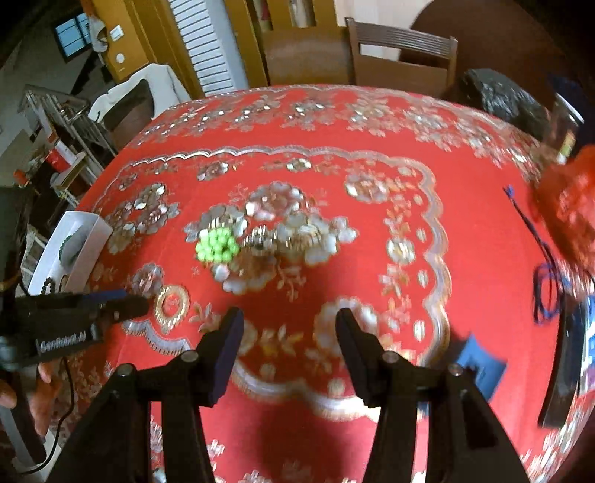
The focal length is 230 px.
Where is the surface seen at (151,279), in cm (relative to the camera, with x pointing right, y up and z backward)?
(-14.5, -2.8, -21.1)

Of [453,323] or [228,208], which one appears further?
[228,208]

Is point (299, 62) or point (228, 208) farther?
point (299, 62)

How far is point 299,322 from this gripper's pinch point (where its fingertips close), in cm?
4.3

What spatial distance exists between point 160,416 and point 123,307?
103 millimetres

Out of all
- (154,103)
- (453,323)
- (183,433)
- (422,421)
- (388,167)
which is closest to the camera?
(183,433)

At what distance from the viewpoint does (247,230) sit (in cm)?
22.1

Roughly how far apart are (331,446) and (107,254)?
34.2 centimetres

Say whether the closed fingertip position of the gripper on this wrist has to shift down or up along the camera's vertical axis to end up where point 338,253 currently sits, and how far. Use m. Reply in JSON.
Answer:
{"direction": "up", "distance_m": 0.037}

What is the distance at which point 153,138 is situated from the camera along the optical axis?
0.417 metres

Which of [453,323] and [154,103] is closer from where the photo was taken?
[453,323]

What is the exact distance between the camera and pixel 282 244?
20.6 cm

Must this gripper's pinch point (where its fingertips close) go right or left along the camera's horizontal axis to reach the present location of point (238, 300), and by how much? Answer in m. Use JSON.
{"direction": "left", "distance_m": 0.042}

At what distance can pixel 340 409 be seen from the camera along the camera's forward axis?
13.0 cm

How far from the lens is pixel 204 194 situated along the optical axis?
0.262 m

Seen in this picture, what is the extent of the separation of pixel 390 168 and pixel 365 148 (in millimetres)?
47

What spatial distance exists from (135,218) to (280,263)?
23.0 cm

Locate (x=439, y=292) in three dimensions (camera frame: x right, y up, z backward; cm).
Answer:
(12.7, -3.2, -15.8)

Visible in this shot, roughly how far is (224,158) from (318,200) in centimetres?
16.2

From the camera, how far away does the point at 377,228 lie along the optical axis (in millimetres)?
198

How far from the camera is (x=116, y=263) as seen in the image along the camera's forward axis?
9.25 inches

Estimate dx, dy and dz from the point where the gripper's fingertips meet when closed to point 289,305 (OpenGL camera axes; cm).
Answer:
(0.1, -0.4, -4.7)

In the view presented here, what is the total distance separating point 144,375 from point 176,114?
625 millimetres

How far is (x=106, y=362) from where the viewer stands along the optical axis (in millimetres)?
169

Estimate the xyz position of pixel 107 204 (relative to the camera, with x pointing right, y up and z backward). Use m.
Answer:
(-0.331, 0.092, -0.316)

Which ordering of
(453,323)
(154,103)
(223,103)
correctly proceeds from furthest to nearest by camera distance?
(154,103)
(223,103)
(453,323)

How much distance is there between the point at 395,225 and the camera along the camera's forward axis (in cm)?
19.6
